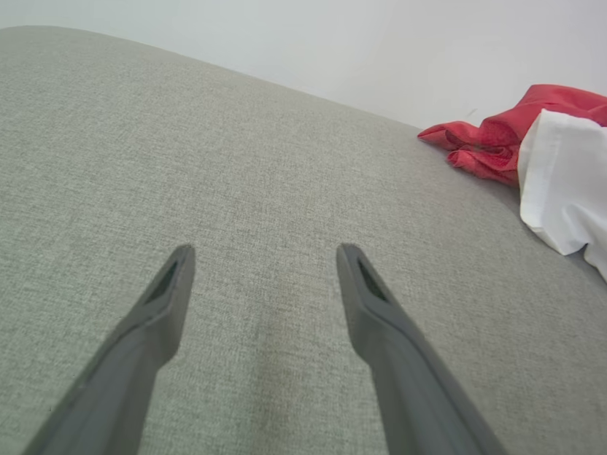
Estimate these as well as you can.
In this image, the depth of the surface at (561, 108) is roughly twenty-nine centimetres.
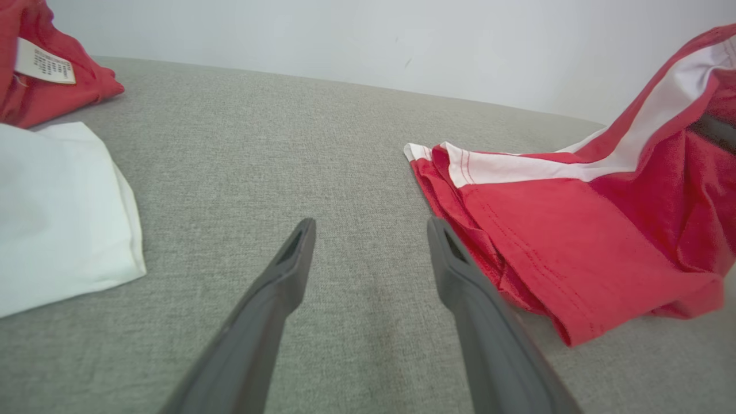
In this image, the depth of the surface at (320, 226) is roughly sixteen centimetres.
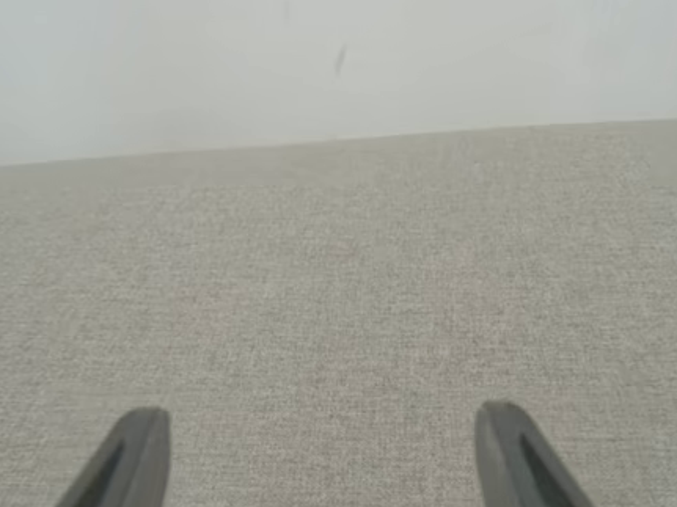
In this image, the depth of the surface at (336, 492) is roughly nineteen centimetres.
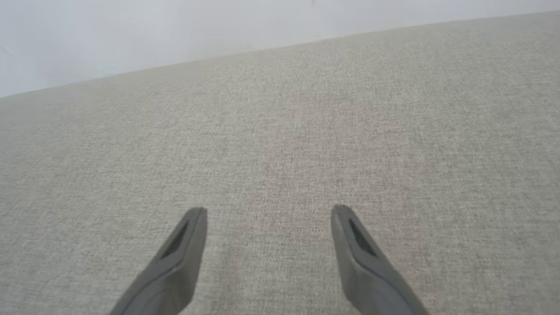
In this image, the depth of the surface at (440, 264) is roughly ten centimetres.
